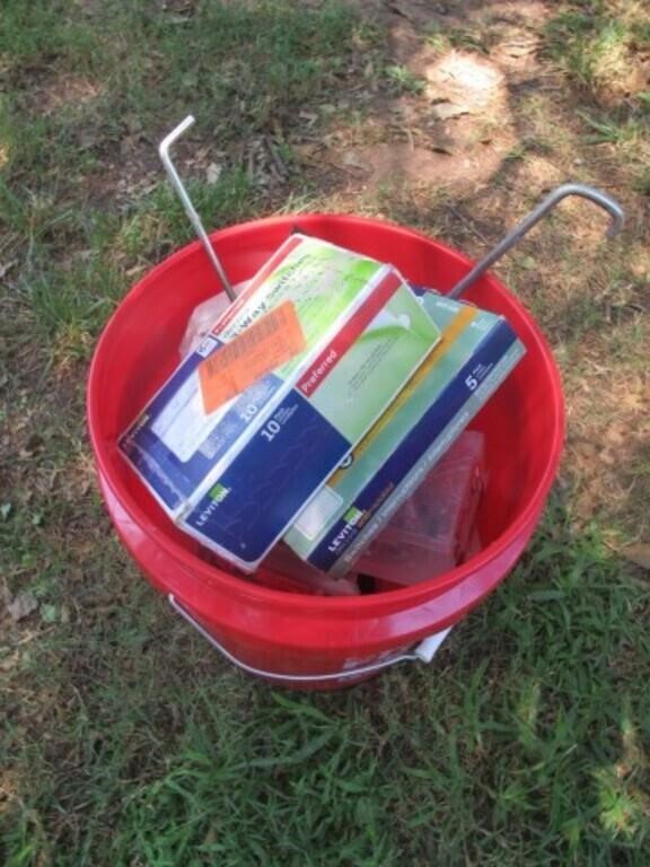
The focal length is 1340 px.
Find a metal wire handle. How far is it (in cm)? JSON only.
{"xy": [413, 656], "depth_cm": 91.1}
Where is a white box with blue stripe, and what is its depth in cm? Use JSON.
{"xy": [284, 404], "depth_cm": 79.9}
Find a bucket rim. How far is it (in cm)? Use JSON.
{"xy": [296, 598], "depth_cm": 77.1}
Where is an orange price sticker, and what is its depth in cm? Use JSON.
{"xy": [251, 356], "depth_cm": 82.5}
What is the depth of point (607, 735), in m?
1.000
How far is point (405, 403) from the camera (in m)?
0.840
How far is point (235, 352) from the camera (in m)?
0.836
